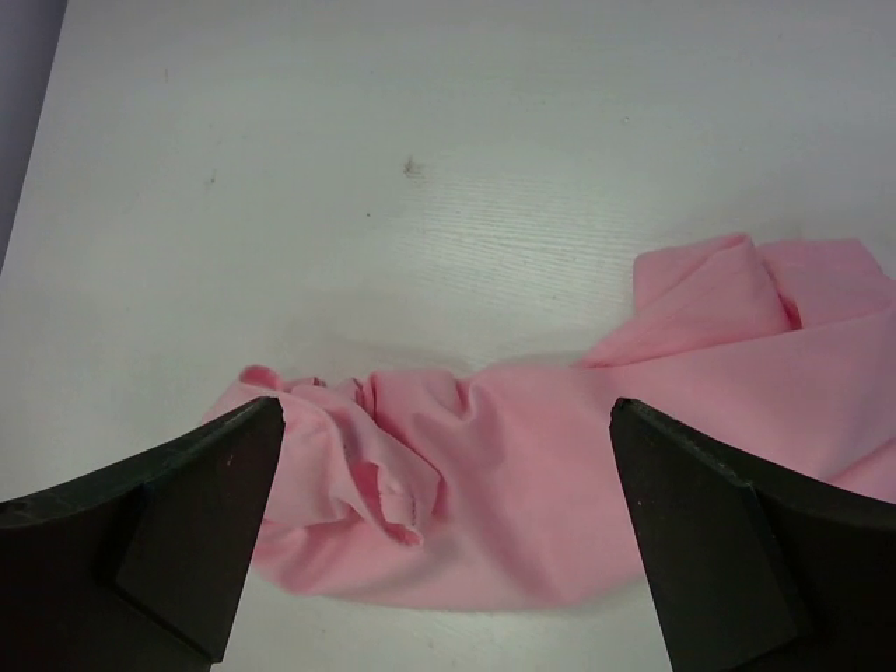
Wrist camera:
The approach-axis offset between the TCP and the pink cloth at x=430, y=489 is 4.6 cm.
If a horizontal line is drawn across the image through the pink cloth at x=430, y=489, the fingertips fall above it.
